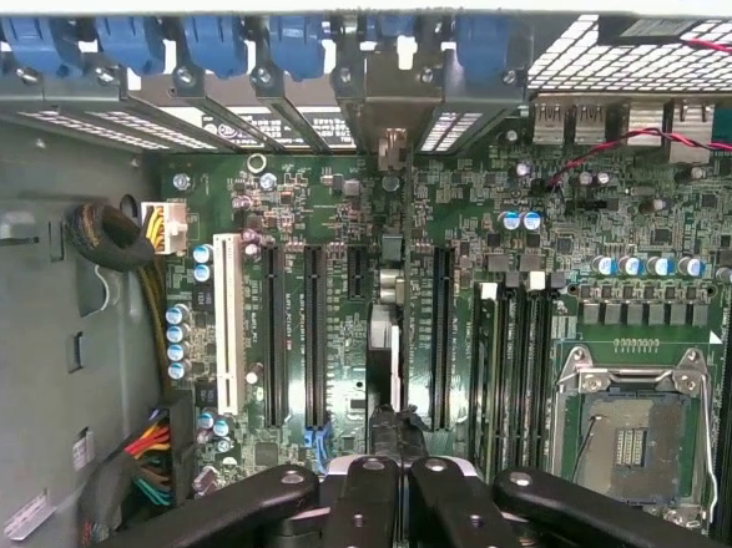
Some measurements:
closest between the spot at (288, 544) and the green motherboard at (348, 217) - The spot at (288, 544).
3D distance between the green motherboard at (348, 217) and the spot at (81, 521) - 0.164 m.
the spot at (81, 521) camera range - 0.185 m.
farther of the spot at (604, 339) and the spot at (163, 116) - The spot at (604, 339).
